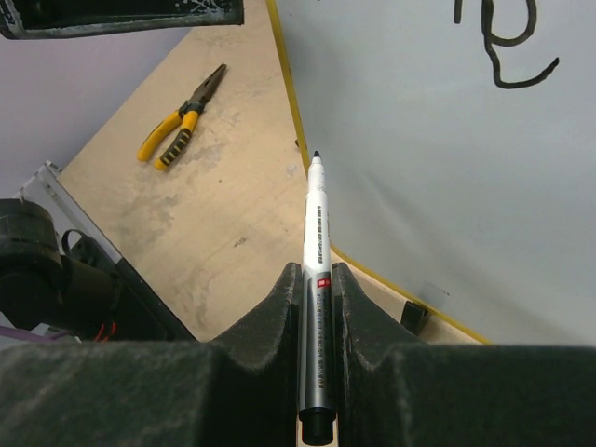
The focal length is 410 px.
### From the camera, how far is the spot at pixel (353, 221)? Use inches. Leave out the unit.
10.6

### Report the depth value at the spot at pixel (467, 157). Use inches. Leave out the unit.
6.6

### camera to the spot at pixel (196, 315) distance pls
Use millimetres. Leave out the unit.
374

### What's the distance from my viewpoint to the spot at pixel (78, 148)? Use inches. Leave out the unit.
24.4

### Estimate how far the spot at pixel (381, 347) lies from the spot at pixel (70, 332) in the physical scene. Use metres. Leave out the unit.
0.388

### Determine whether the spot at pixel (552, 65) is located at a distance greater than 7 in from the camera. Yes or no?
no

